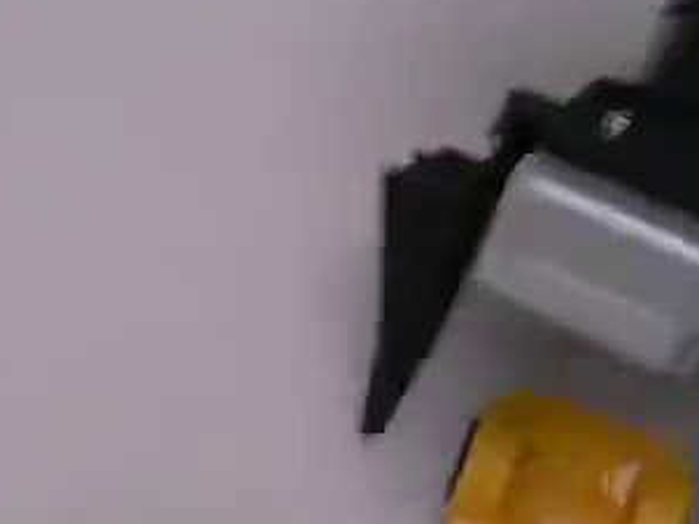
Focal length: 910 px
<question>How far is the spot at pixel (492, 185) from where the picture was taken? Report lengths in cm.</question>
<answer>23.4</answer>
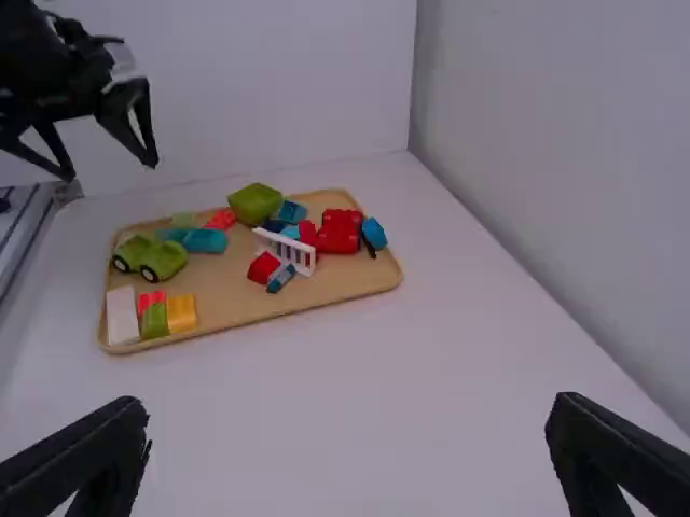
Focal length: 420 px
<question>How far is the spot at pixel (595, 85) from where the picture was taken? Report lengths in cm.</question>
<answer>44.8</answer>
